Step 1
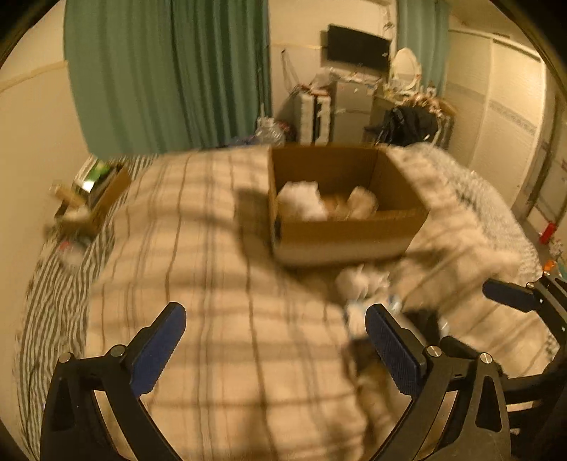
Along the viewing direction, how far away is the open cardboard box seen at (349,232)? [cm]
25 cm
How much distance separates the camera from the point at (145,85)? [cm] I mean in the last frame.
98 cm
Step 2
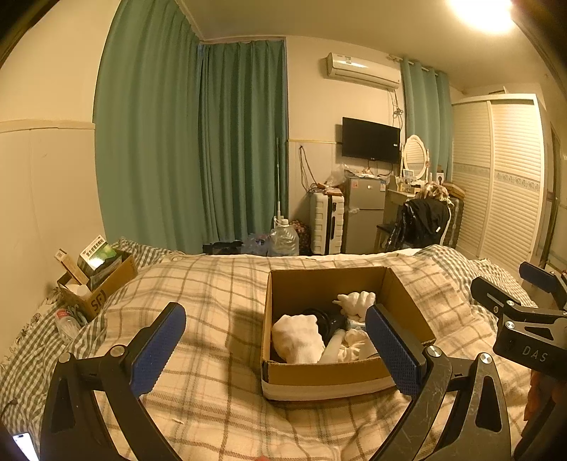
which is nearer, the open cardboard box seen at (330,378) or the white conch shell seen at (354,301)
The open cardboard box
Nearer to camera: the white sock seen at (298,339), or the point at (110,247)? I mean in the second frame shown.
The white sock seen at (298,339)
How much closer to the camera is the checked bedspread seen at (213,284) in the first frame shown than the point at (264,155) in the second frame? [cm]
196 cm
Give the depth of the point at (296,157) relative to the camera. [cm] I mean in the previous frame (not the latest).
37 cm
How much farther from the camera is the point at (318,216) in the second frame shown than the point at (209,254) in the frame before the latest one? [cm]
168 cm
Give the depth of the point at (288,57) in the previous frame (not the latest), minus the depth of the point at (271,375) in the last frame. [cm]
137 cm
